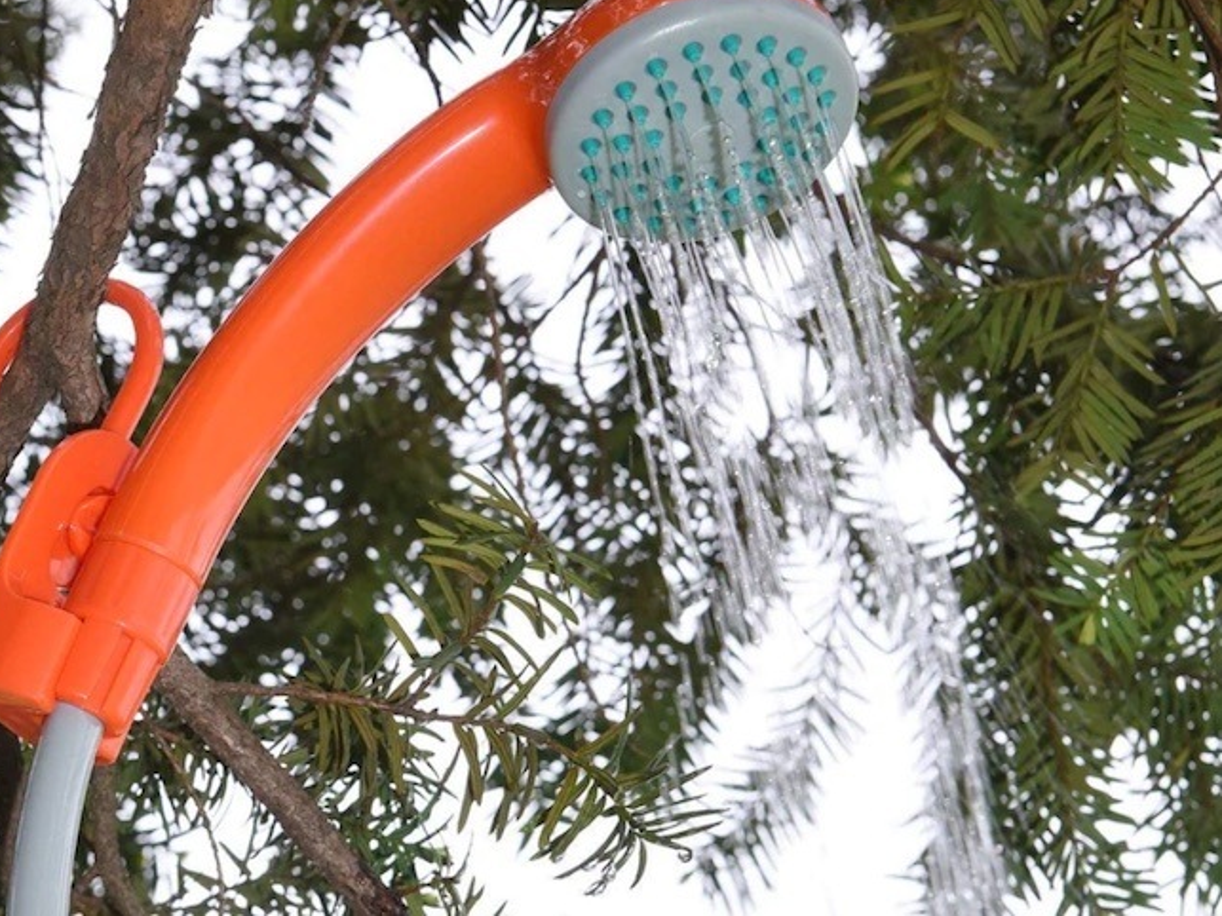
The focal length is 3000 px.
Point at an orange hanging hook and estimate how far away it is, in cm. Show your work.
Position in the image: (50, 533)
Endpoints: (0, 719), (118, 282)
Size in pixels = √((118 − 0)² + (719 − 282)²) = 453 px
Actual size ≈ 9.0 cm
Depth = focal length × actual size / size in pixels = 3000 × 9.0 / 453 = 59.6 cm
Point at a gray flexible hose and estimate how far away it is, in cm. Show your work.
Position in the image: (54, 814)
Endpoints: (33, 915), (73, 706)
Size in pixels = √((73 − 33)² + (915 − 706)²) = 213 px
Actual size ≈ 4.1 cm
Depth = focal length × actual size / size in pixels = 3000 × 4.1 / 213 = 57.7 cm
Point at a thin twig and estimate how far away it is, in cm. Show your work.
Position in the image: (274, 787)
Endpoints: (166, 664), (388, 915)
Size in pixels = √((388 − 166)² + (915 − 664)²) = 335 px
Actual size ≈ 7.0 cm
Depth = focal length × actual size / size in pixels = 3000 × 7.0 / 335 = 62.7 cm
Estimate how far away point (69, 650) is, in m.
0.585
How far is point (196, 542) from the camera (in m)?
0.595
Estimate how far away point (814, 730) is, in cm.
79.5
